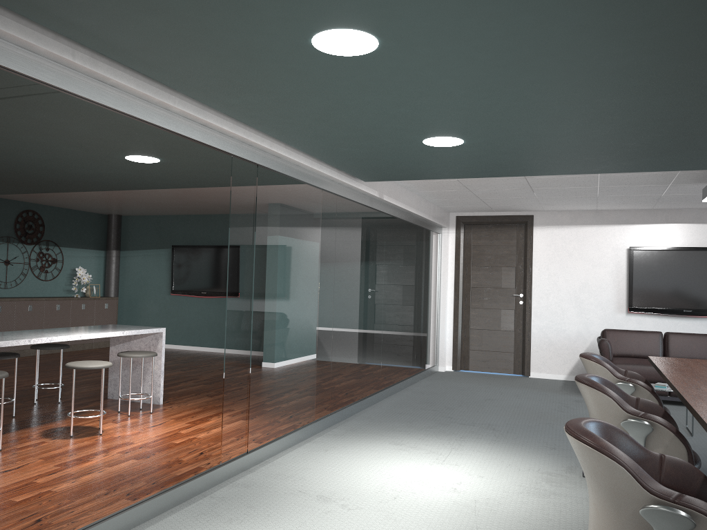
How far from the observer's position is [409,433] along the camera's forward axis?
477cm

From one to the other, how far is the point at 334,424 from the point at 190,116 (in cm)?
287

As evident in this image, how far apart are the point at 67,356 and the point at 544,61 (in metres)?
8.28

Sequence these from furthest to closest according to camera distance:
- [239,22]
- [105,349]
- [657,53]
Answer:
[105,349] → [657,53] → [239,22]

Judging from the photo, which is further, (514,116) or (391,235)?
(391,235)

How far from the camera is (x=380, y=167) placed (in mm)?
4590

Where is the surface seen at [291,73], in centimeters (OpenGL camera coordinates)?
(-26, 81, -259)

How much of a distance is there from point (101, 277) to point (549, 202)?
24.3 feet

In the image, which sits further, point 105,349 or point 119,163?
point 105,349

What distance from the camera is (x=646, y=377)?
636 centimetres

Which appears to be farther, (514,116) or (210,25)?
(514,116)

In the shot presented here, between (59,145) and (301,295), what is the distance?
1950 mm

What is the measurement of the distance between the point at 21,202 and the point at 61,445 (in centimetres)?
601

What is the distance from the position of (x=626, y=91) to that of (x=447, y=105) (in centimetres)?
80

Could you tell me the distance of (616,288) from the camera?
25.3 ft

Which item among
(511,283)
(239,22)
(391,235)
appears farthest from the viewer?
(511,283)

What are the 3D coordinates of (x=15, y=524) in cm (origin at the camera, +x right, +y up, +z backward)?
(-155, -119, -281)

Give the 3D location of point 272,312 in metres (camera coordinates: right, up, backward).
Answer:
(-0.53, -0.32, -4.03)

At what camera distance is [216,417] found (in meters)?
5.15

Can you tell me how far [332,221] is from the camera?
194 inches

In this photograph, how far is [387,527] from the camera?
2.90 meters

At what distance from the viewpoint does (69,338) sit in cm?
459

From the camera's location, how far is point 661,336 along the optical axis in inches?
269
